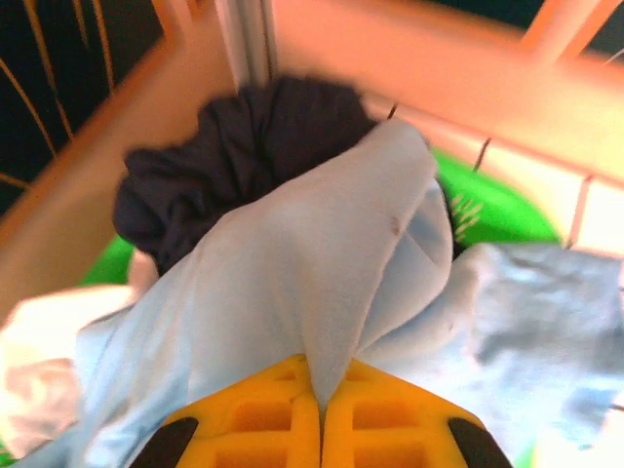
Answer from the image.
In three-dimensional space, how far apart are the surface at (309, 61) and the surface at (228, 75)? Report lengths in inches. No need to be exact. 3 in
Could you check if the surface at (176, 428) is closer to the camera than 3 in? yes
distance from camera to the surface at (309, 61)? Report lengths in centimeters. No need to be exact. 40 cm
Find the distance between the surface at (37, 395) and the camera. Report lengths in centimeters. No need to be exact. 20 cm
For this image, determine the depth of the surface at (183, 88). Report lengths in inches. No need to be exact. 13 in
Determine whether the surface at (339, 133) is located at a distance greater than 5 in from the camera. yes
